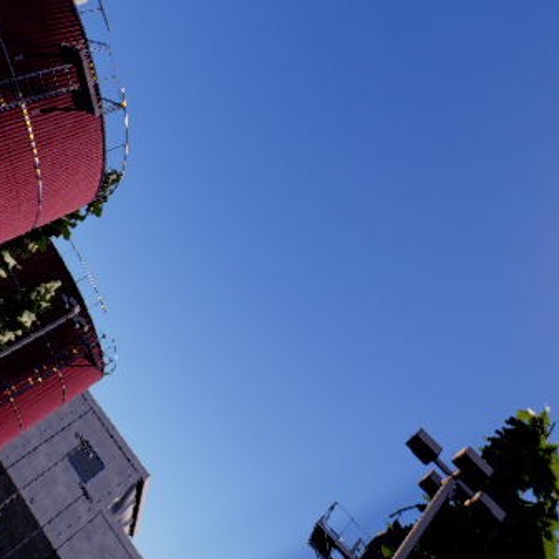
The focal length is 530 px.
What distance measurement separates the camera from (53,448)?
64.5 m

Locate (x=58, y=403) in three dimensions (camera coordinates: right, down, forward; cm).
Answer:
(-1588, 839, 4108)

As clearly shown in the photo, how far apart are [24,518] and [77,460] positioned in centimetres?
691

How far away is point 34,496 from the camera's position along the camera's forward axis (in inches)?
2431

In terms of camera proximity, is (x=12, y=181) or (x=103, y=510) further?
(x=103, y=510)

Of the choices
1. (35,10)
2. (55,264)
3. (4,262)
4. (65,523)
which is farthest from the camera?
(65,523)

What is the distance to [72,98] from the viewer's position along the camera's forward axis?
67.4 feet

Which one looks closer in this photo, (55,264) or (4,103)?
(4,103)

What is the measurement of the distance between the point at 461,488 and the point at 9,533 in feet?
196

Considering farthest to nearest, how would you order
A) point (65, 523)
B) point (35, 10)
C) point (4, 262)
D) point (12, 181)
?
point (65, 523)
point (4, 262)
point (12, 181)
point (35, 10)

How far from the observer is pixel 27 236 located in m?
32.5

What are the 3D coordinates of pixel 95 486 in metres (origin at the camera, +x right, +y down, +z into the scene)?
(-20.01, 21.66, 63.59)

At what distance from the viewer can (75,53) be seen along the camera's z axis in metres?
18.3

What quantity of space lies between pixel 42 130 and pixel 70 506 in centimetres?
5238

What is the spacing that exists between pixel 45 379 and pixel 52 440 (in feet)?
103

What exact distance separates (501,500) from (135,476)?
188 feet

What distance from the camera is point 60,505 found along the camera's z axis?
61.9 m

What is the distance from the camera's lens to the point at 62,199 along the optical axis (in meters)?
24.5

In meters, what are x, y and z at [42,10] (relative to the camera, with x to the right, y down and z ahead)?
(-8.79, -10.05, 18.53)

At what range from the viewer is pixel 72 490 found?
6289 centimetres

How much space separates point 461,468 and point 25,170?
18.7 m

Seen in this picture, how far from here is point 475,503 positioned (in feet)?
42.1

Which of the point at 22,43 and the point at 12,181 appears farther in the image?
the point at 12,181
